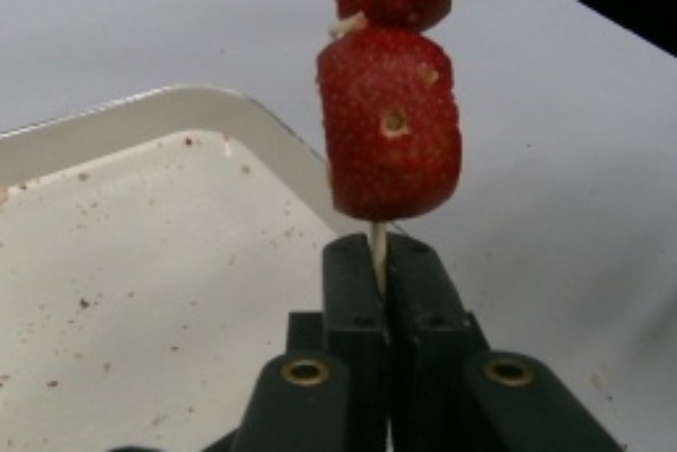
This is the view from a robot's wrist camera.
[request] Can you tell whether the red cored fruit seen at (387, 72) is broader than 8 mm?
A. No
B. Yes
[reply] B
[request] What would the red cored fruit seen at (387, 72) measure tip to tip?
A. 28 mm
B. 17 mm
C. 45 mm
[reply] A
[request] Camera-to-red cored fruit seen at (387, 72) range?
A. 80 mm
B. 53 mm
[reply] A
